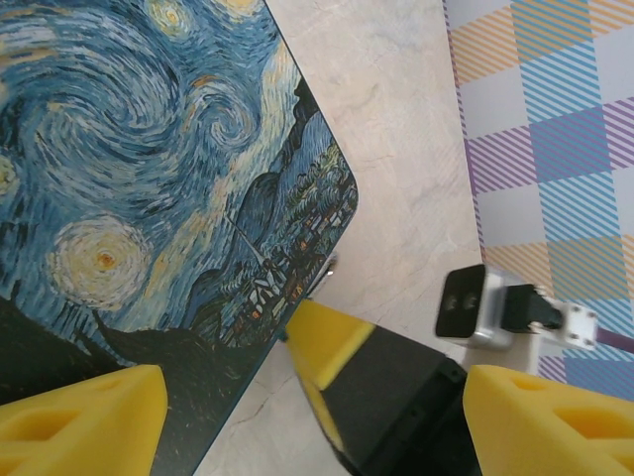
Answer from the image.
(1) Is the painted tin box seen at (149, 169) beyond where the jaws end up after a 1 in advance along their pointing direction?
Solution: yes
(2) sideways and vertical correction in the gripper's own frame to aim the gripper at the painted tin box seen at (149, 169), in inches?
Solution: 1.8 in to the left, 1.7 in up
